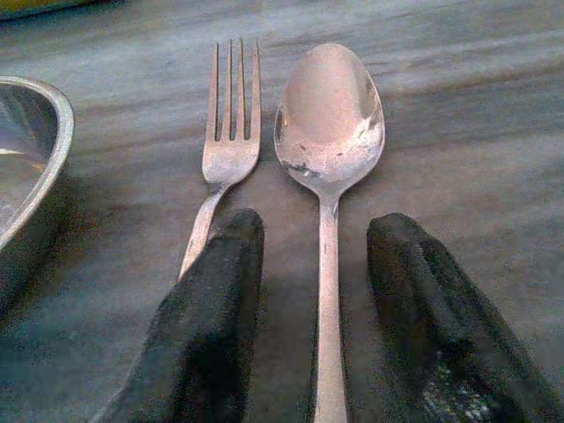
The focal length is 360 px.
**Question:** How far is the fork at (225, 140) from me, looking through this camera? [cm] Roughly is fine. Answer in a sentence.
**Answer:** Looking through the camera, the fork at (225, 140) is about 14 cm away.

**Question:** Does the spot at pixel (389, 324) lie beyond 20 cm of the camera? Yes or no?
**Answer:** no

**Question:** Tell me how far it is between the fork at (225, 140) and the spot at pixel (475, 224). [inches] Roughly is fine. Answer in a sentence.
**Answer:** A straight line from the fork at (225, 140) to the spot at pixel (475, 224) would be 4 in long.

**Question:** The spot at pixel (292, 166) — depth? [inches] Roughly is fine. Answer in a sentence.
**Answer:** The distance between the lens and the spot at pixel (292, 166) is 5 in.

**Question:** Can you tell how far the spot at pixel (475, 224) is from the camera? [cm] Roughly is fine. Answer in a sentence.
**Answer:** The spot at pixel (475, 224) lies at roughly 10 cm from the camera.

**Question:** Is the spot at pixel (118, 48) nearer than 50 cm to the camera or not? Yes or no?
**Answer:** yes

